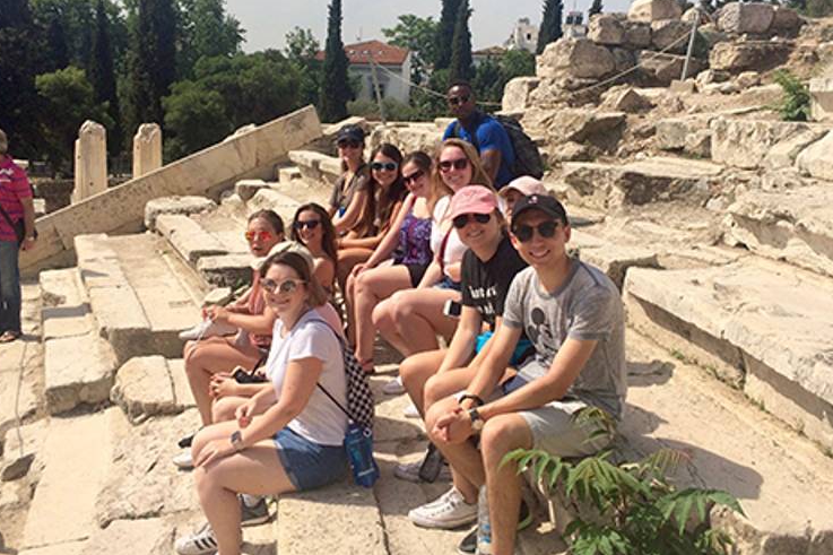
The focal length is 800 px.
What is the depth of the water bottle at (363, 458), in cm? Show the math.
Opposite edges: (354, 421), (366, 487)
Actual size ~ 27.4 cm
Apparent size = sqrt((366 - 354)**2 + (487 - 421)**2) = 67 px
Distance from the camera = focal length * actual size / apparent size = 800 * 27.4 / 67 = 327.2 cm
